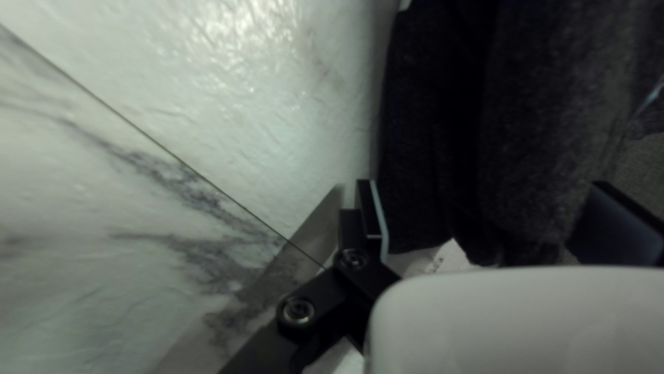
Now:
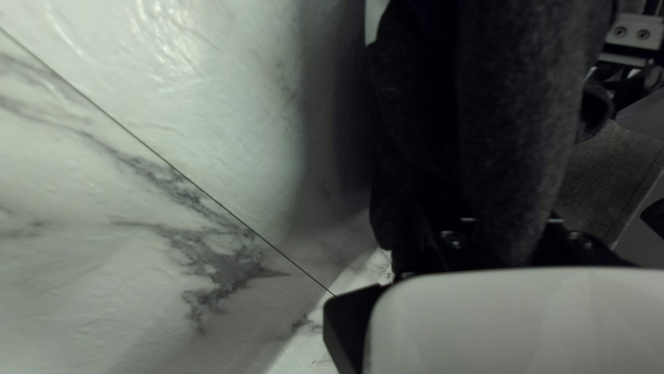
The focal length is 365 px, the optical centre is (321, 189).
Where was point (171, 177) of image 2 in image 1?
[182, 176]
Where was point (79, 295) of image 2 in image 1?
[76, 326]
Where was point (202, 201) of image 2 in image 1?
[222, 204]
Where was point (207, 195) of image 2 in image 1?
[228, 197]
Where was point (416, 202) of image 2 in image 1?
moved
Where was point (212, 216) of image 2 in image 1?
[235, 223]
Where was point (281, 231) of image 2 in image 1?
[317, 237]
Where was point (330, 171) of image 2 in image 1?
[371, 165]
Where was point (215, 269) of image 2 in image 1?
[241, 286]
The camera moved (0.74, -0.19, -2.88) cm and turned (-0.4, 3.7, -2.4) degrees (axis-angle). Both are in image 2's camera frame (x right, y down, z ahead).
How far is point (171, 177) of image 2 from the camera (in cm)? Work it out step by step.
In image 1: (182, 176)
Lens distortion: small
Corrected for the turn = (182, 176) rotated by (0.4, -3.7, 2.4) degrees = (155, 167)
Parallax in x = 155 - 171 = -16 px
Pixels from centre = 155 - 321 = -166 px
Depth = (focal length * move right - pixels from centre * move ahead) / parallax = (365 * 0.74 - (-166) * (-2.88)) / (-16) = (270.1 - 478.08) / (-16) = -207.98 / (-16) = 13.0 cm
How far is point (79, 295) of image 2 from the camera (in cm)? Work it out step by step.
In image 1: (76, 326)
Lens distortion: small
Corrected for the turn = (76, 326) rotated by (0.4, -3.7, 2.4) degrees = (35, 318)
Parallax in x = 35 - 79 = -44 px
Pixels from centre = 35 - 321 = -286 px
Depth = (focal length * move right - pixels from centre * move ahead) / parallax = (365 * 0.74 - (-286) * (-2.88)) / (-44) = (270.1 - 823.68) / (-44) = -553.58 / (-44) = 12.6 cm
